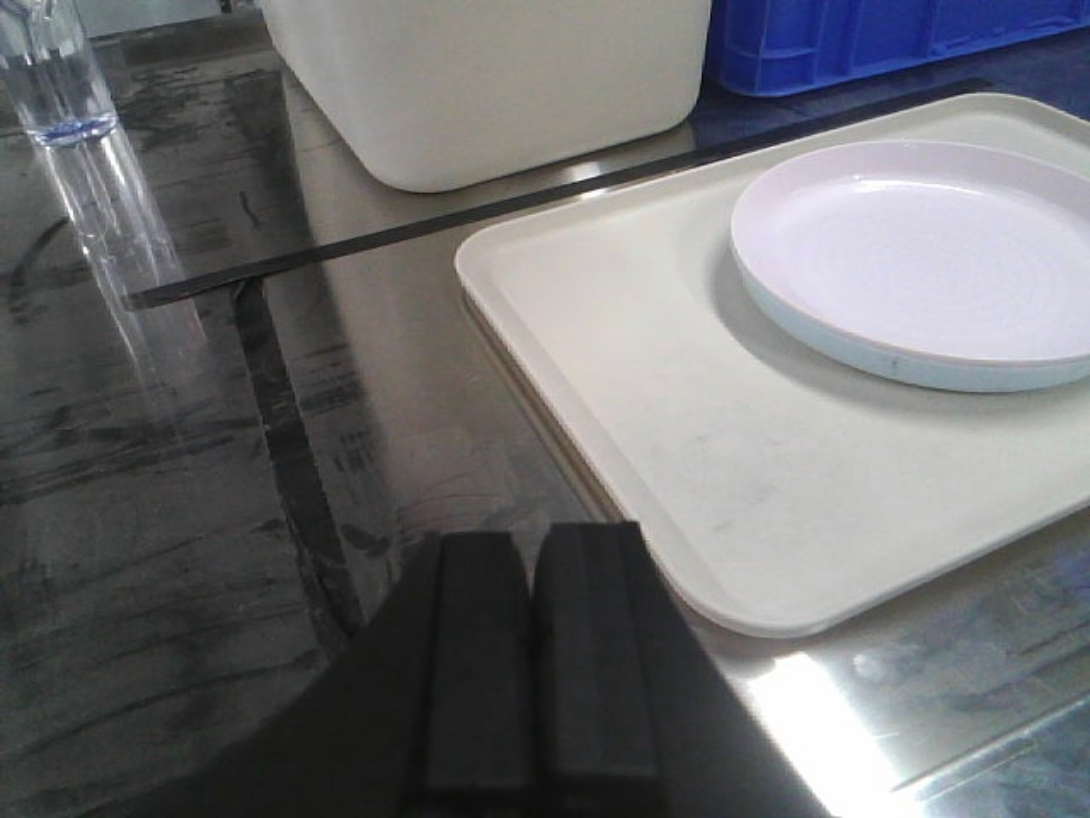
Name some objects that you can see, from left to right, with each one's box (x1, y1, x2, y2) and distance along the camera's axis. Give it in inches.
clear plastic bottle: [0, 0, 118, 147], 22.2 in
white plastic bin: [262, 0, 710, 193], 17.7 in
white plastic tray: [456, 94, 1090, 637], 12.0 in
white round plate: [731, 141, 1090, 392], 15.7 in

